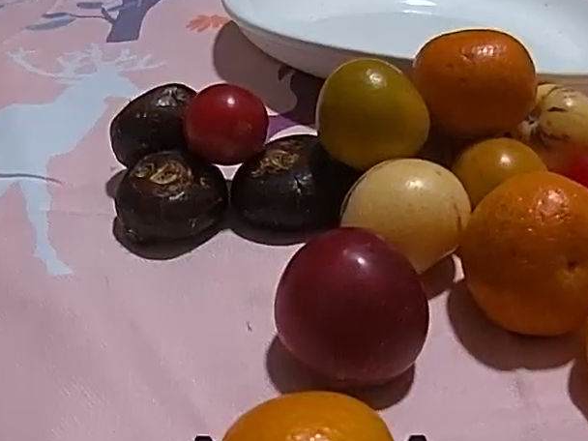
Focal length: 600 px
[request] What does the small red fruit at <227, 118> measure across?
(A) 2.9 centimetres (B) 6.0 centimetres
[reply] (A) 2.9 centimetres
[request] which is nearer, the small red fruit at <227, 118> or the white plate at <318, 9>
(A) the small red fruit (B) the white plate
[reply] (A) the small red fruit
